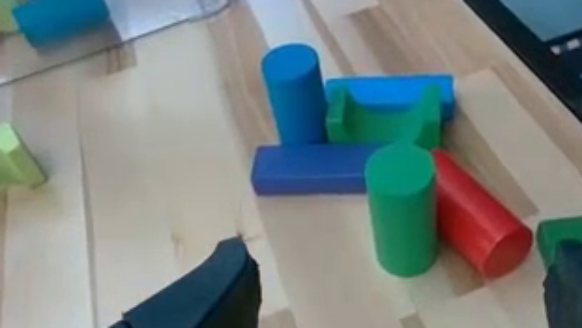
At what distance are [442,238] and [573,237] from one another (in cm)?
6.0

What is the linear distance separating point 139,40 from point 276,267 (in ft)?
0.781

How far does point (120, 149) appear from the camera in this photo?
37.8cm

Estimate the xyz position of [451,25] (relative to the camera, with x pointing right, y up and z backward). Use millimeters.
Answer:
(110, 94, -404)

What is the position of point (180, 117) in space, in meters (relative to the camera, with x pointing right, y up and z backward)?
(-0.068, 0.029, -0.388)

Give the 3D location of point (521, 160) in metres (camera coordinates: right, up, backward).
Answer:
(0.123, 0.002, -0.314)

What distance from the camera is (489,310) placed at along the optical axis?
10.23 inches

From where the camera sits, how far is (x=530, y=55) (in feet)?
1.211

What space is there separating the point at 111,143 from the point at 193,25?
12.6 cm

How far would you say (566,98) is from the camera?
13.23 inches

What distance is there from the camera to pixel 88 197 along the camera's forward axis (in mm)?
353

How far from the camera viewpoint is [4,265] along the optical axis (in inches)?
12.97

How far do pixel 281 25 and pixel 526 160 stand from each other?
20.6cm

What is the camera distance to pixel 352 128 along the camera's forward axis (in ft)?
1.078

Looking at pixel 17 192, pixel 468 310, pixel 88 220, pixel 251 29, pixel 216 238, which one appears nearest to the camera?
pixel 468 310

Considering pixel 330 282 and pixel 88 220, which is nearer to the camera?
pixel 330 282

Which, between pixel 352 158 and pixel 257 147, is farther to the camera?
pixel 257 147

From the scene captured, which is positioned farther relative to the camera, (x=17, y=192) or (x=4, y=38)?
(x=4, y=38)

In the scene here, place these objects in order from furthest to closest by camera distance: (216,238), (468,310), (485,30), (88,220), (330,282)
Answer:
(485,30)
(88,220)
(216,238)
(330,282)
(468,310)

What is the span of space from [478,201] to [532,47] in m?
0.156

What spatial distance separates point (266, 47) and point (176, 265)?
178mm

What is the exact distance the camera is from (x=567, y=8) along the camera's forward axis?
1.705 metres

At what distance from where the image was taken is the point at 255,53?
422 millimetres
